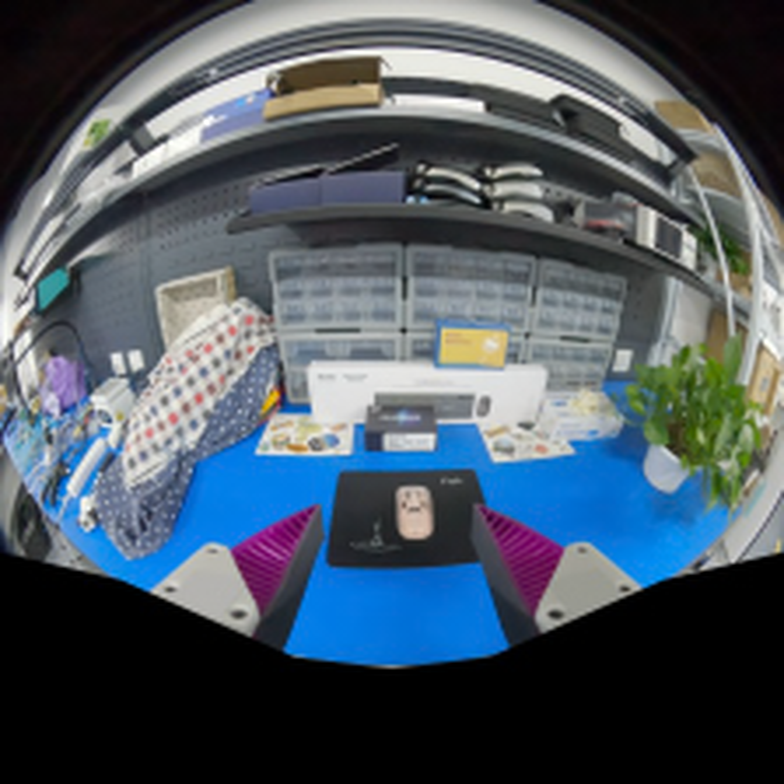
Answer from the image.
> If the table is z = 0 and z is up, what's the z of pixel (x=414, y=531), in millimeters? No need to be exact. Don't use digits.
fifteen millimetres
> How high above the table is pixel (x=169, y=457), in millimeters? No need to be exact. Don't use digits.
fifty-one millimetres
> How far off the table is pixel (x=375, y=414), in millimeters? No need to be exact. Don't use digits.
fifty-five millimetres
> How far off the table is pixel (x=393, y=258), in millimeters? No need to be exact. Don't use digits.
three hundred sixty-four millimetres
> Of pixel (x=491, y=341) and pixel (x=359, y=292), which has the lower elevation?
pixel (x=491, y=341)
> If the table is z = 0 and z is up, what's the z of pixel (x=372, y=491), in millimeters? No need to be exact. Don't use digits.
zero millimetres
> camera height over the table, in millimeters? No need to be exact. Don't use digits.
four hundred seventeen millimetres
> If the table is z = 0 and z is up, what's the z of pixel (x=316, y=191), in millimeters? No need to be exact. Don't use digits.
five hundred six millimetres
